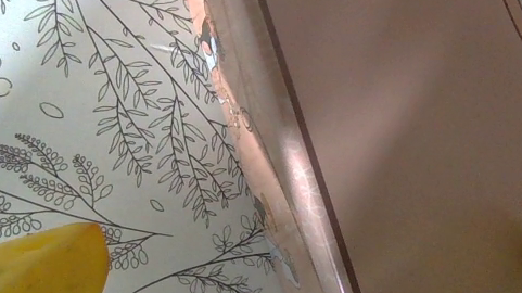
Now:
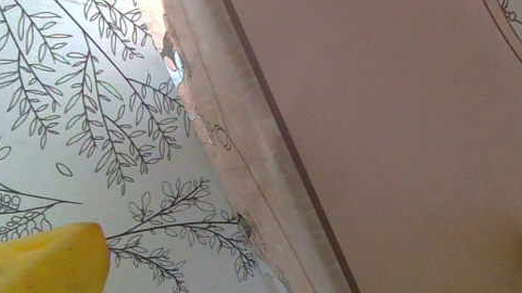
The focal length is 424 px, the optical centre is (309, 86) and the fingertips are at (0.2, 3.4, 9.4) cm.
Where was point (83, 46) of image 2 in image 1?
[170, 91]
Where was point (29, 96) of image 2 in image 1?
[127, 138]
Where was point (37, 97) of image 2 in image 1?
[133, 139]
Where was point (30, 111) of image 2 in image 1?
[128, 152]
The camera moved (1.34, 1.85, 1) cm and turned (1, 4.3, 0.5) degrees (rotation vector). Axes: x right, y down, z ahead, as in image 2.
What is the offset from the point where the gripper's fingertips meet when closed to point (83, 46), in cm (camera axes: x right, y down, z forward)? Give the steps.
Same point in image 1: (170, 91)
Lens distortion: small
With the camera's turn undone = (170, 91) rotated by (-1, -4.3, -0.5) degrees = (134, 100)
Shift in y = 100 - 46 = 54 px
Pixels from centre = 100 - 86 = 14 px
Depth = (focal length × move down - pixels from centre × move ahead) / shift = (424 × 1.85 - 14 × 1) / 54 = (784.4 - 14) / 54 = 770.4 / 54 = 14.3 cm
Right of the camera = (x - centre x) × depth / focal length = (83 - 309) × 14.3 / 424 = -7.6 cm
Down from the camera = (y - centre y) × depth / focal length = (46 - 86) × 14.3 / 424 = -1.3 cm
From the fingertips = (right, down, depth) - fingertips = (-7.6, -1.3, 14.3) - (0.2, 3.4, 9.4) = (-7.8, -4.7, 4.9) cm
Between the fingers? no
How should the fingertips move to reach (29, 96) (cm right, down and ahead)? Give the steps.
Same point in image 1: (127, 138)
Lens distortion: small
With the camera's turn undone = (127, 138) rotated by (-1, -4.3, -0.5) degrees = (88, 149)
Shift in x = 88 - 29 = 59 px
Pixels from centre = 88 - 309 = -221 px
Depth = (focal length × move right - pixels from centre × move ahead) / shift = (424 × 1.34 - (-221) × 1) / 59 = (568.16 - (-221)) / 59 = 789.16 / 59 = 13.4 cm
Right of the camera ≈ -9.0 cm
Down from the camera ≈ 0.3 cm
From the fingertips = (right, down, depth) - fingertips = (-9.0, 0.3, 13.4) - (0.2, 3.4, 9.4) = (-9.2, -3.1, 4.0) cm
Between the fingers? no
